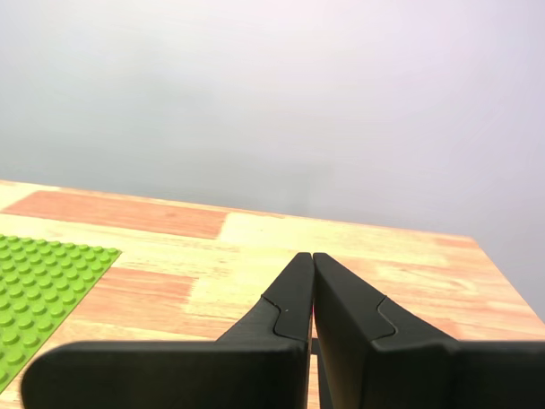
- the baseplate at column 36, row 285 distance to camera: 14 in
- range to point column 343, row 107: 37 in
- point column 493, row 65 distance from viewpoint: 34 in
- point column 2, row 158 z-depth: 44 in
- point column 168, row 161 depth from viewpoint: 42 in
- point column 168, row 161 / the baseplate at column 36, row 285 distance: 30 in
